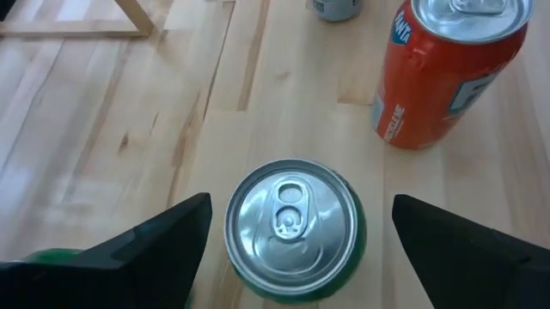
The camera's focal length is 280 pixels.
Hit the orange Fanta can at pixel (447, 69) from its right side, as seen in the image: would it move toward the picture's middle?
[A] yes
[B] no
Answer:
A
If the photo were rotated 90 degrees counterclockwise, would the orange Fanta can at pixel (447, 69) appear above or below the green can at pixel (292, 227)?
[A] below
[B] above
Answer:
B
In OpenGL-style texture coordinates with v = 0 at the bottom of the image, which has the smaller v, the orange Fanta can at pixel (447, 69) or the green can at pixel (292, 227)?
[A] the green can
[B] the orange Fanta can
Answer:
A
